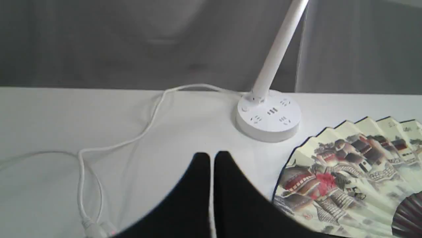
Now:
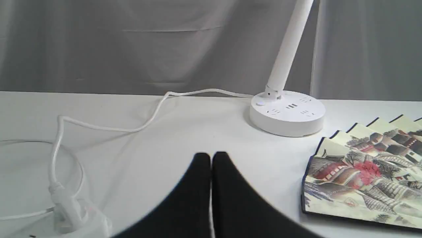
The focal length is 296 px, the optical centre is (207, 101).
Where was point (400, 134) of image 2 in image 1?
[360, 140]
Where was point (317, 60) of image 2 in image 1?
[308, 19]
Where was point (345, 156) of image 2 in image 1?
[310, 167]
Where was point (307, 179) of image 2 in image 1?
[277, 192]
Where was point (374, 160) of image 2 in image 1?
[332, 173]
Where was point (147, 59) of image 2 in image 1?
[138, 16]
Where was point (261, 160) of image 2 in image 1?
[243, 169]
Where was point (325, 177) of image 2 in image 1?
[292, 187]
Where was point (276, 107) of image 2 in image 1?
[259, 113]
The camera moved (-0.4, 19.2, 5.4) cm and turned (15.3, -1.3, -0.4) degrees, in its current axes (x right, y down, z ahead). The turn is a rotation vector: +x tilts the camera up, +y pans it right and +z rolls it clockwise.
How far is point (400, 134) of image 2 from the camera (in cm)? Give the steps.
Same point in image 1: (360, 140)
Lens distortion: small
With the camera's turn undone = (360, 140) rotated by (-15.3, 1.3, 0.4) degrees = (380, 228)
Shift in y = 228 - 134 = 94 px
Pixels from centre = 228 - 101 = 127 px
Depth = (focal length · move down - pixels from centre · move ahead) / shift = (296 · 19.2 - 127 · 5.4) / 94 = (5683.2 - 685.8) / 94 = 4997.4 / 94 = 53.2 cm
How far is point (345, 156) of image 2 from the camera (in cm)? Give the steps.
Same point in image 1: (310, 167)
Lens distortion: small
With the camera's turn undone = (310, 167) rotated by (-15.3, 1.3, 0.4) degrees = (328, 259)
Shift in y = 259 - 156 = 103 px
Pixels from centre = 259 - 101 = 158 px
Depth = (focal length · move down - pixels from centre · move ahead) / shift = (296 · 19.2 - 158 · 5.4) / 103 = (5683.2 - 853.2) / 103 = 4830 / 103 = 46.9 cm
